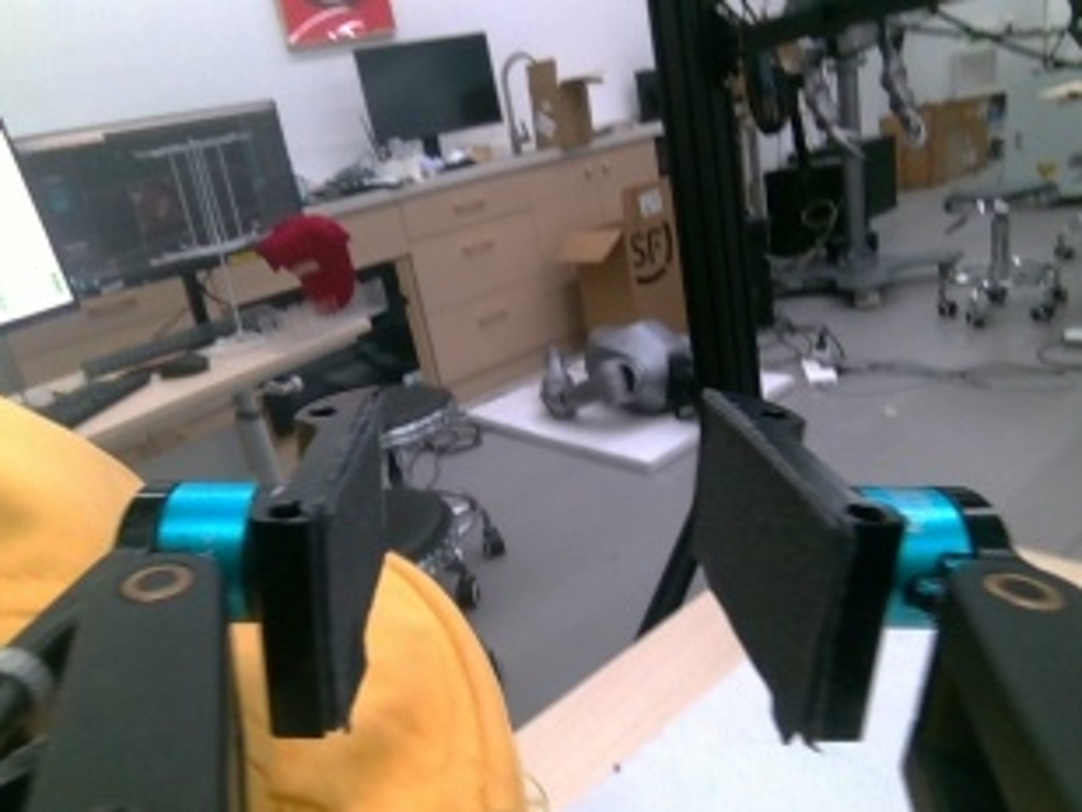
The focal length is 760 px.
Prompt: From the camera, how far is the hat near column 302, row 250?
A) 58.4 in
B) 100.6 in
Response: A) 58.4 in

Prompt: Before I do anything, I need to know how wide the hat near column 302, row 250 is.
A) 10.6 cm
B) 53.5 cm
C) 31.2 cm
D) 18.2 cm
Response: D) 18.2 cm

